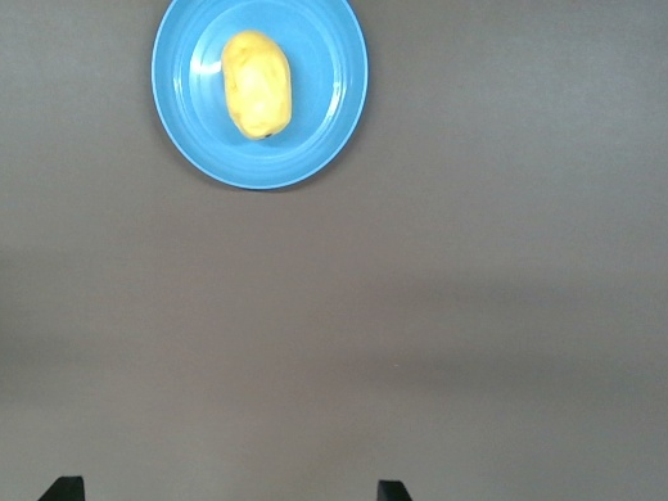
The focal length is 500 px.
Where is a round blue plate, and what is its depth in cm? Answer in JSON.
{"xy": [317, 32], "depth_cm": 45.6}
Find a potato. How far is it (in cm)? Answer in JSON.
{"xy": [254, 63], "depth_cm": 42.6}
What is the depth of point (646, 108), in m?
0.47
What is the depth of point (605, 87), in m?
0.47
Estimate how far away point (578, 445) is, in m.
0.57
